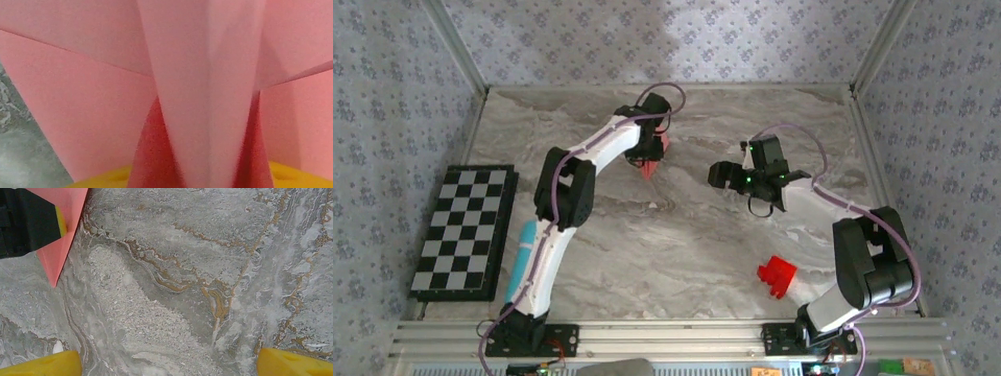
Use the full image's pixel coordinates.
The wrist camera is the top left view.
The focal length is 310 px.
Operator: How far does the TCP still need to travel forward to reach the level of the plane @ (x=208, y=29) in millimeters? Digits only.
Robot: 6
